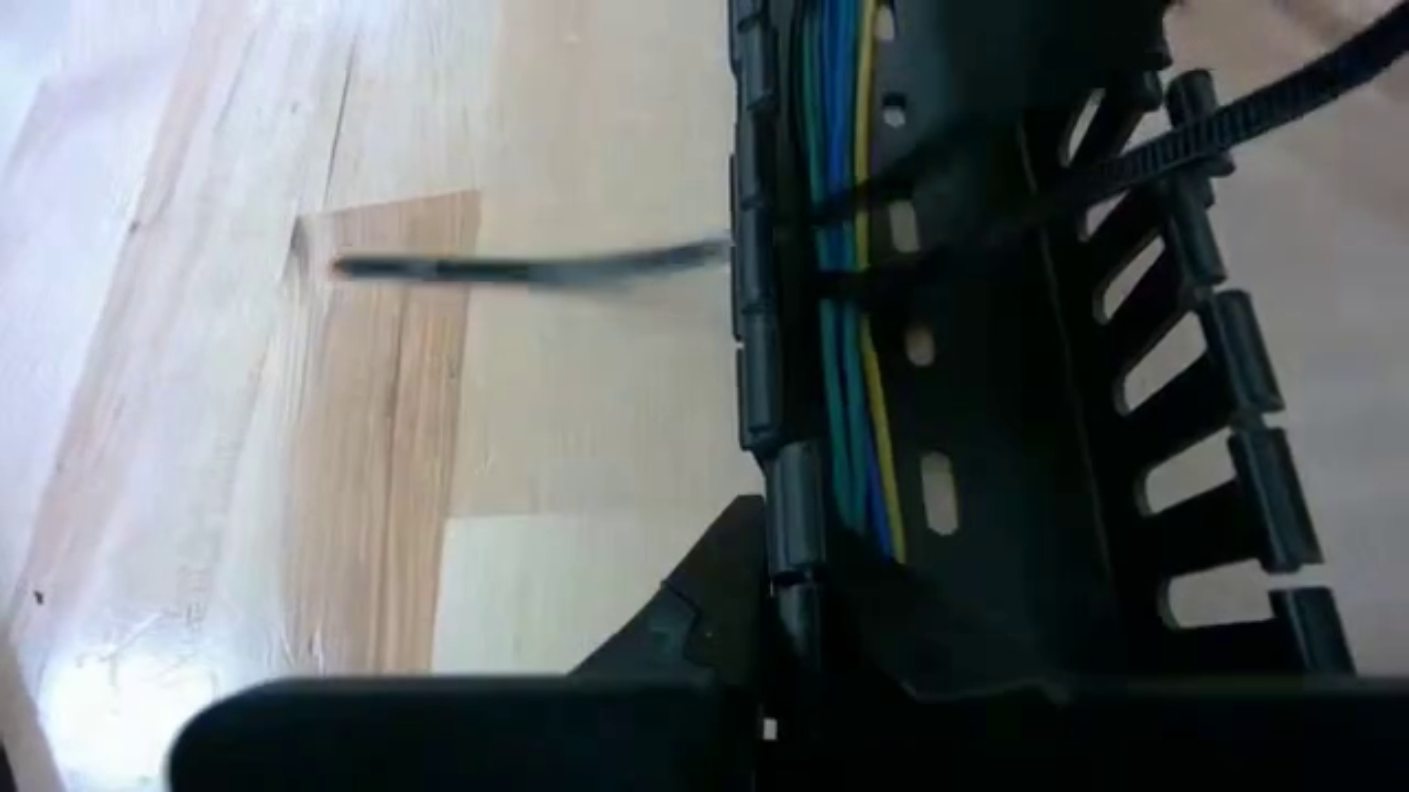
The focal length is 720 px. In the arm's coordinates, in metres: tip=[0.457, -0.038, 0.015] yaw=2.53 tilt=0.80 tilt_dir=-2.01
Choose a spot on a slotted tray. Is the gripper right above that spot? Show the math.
Slotted tray: at (1035, 419)
Spot straight below the gripper: (776, 528)
Error right in the image ≈ 0.041 m
Error up in the image ≈ 0.015 m
Image right, in the arm's axes = (cos(yaw), sin(yaw)) = (cos(2.53), sin(2.53)) = (-0.819, 0.574)
Image up, in the arm's axes = (-sin(yaw), cos(yaw)) = (-0.574, -0.819)
Move = error right × image right + error up × image up = 0.041 × (-0.819, 0.574) + 0.015 × (-0.574, -0.819) = (-0.042, 0.011) m
Goal = tip + move = (0.457, -0.038) + (-0.042, 0.011) = (0.415, -0.027) m
Length of the move = √((-0.042)² + 0.011²) = 0.043 m
Lined up (within 0.02 m)? 0.043 ≥ 0.02, so no
